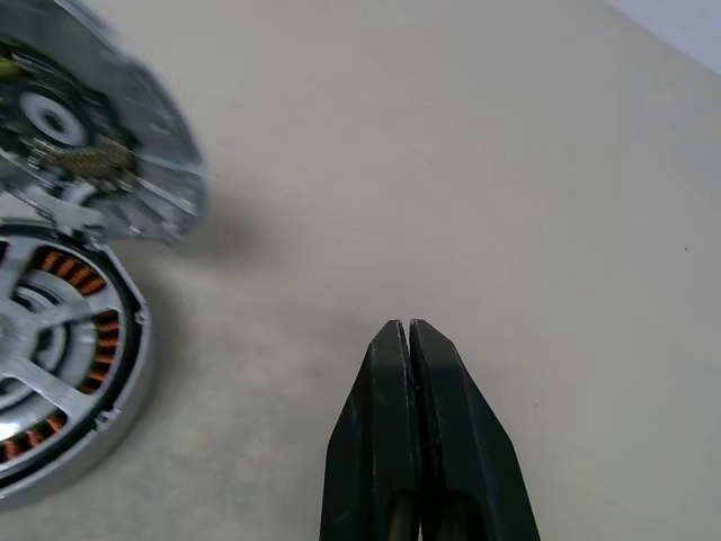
Between pixel column 370, row 395 and pixel column 138, row 200, the object deeper in the scene is pixel column 138, row 200.
distance from the spoked rotor at column 32, row 338 to pixel column 370, row 395 is roughly 4.9 in
The distance from the camera to the spoked rotor at column 32, row 338 is 5.5 in.
Of pixel column 227, row 452 and pixel column 23, row 138, the lower depth value goes to pixel column 23, row 138.
Measured from the camera, pixel column 370, row 355 is 3.2 in away.
The camera is separated from pixel column 104, row 391 by 5.4 in.
Along the camera's viewing axis, pixel column 166, row 373 is 6.5 in out.
